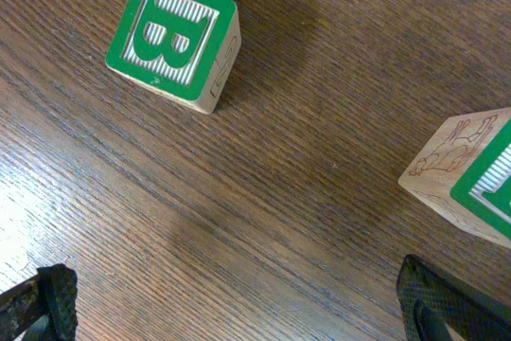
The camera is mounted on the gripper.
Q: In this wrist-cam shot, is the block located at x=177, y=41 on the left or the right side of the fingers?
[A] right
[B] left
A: B
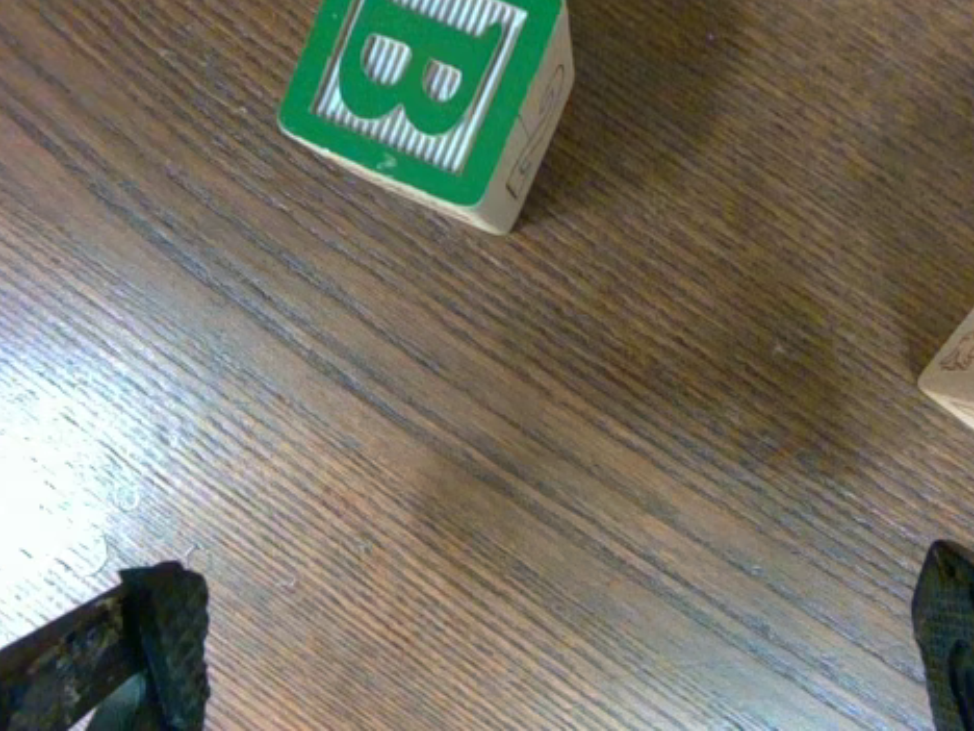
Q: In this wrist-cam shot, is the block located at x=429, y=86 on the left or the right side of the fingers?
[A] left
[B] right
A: A
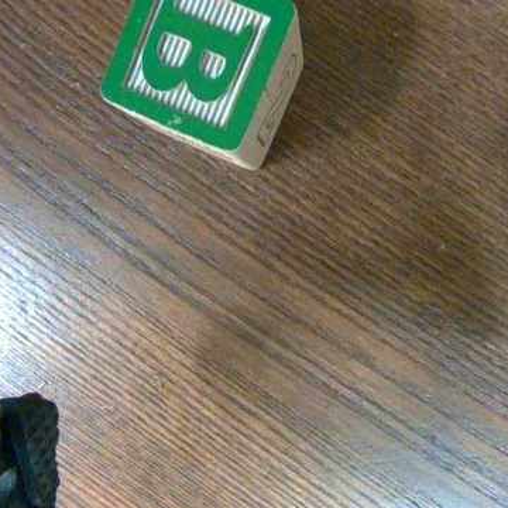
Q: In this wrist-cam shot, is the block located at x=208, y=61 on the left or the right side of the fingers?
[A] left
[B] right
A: A
